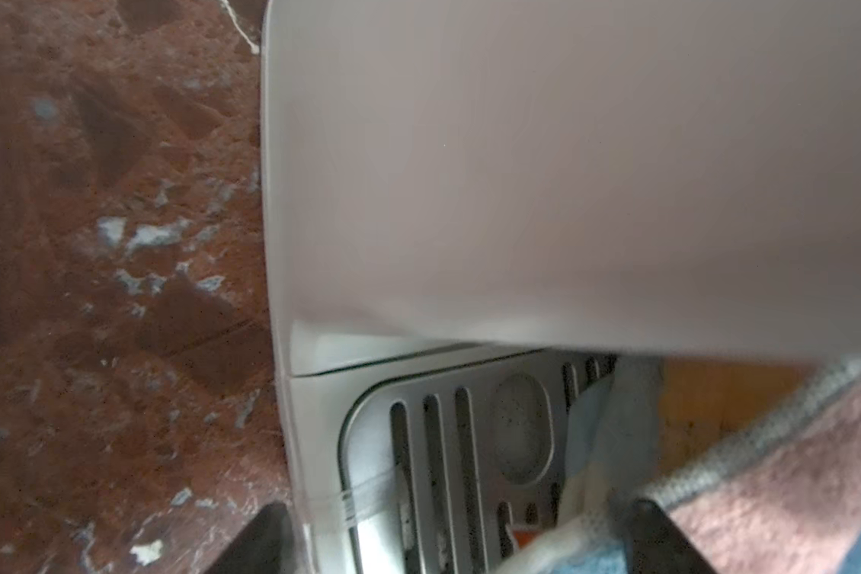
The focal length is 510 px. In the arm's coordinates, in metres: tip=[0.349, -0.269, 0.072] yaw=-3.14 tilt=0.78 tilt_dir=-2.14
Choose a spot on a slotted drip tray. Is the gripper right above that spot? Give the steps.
Slotted drip tray: at (434, 447)
Spot straight below the gripper: (381, 471)
Error right in the image: about 0.013 m
Error up in the image: about 0.005 m
Image right, in the arm's axes = (cos(yaw), sin(yaw)) = (cos(-3.14), sin(-3.14)) = (-1.000, -0.002)
Image up, in the arm's axes = (-sin(yaw), cos(yaw)) = (0.002, -1.000)
Move = error right * image right + error up * image up = 0.013 * (-1.000, -0.002) + 0.005 * (0.002, -1.000) = (-0.013, -0.005) m
New position = tip + move = (0.349, -0.269) + (-0.013, -0.005) = (0.336, -0.274) m
Distance to move = sqrt((-0.013)^2 + (-0.005)^2) = 0.014 m
Lined up (within 0.02 m)? 0.014 < 0.02, so yes
